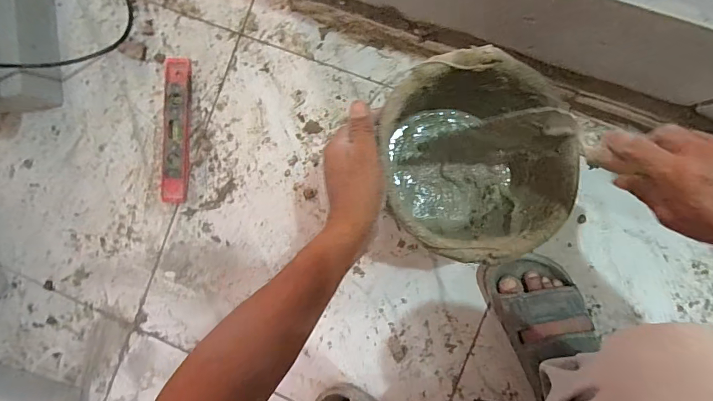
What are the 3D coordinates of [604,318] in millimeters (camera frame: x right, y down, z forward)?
(344, 163, 557)

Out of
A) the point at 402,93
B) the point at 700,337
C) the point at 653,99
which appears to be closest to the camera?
the point at 700,337

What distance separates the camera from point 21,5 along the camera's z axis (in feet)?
1.914

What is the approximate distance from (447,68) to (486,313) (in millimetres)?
358

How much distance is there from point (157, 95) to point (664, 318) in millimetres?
811

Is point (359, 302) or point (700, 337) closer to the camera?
point (700, 337)

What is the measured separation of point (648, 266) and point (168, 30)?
0.792m

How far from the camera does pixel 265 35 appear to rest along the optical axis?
61.7cm

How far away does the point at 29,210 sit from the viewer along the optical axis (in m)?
0.646

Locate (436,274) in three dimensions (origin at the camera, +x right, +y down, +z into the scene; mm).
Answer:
(118, 109, 592)

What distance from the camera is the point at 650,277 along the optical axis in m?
0.556

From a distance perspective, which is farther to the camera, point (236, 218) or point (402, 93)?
point (236, 218)

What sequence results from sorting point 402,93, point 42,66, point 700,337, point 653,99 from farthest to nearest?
point 42,66, point 653,99, point 402,93, point 700,337

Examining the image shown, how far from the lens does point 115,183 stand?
638 mm

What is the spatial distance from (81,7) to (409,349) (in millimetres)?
753

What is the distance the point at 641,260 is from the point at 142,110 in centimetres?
77.7

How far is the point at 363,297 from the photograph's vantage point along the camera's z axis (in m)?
0.598

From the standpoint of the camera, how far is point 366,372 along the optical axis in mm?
600

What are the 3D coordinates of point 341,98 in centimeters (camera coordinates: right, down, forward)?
(-2.2, -15.5, 60.3)

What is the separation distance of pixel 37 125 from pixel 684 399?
2.775ft

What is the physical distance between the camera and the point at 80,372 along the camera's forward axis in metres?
0.643

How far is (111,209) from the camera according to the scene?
64.0cm

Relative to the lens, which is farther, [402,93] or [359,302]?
[359,302]
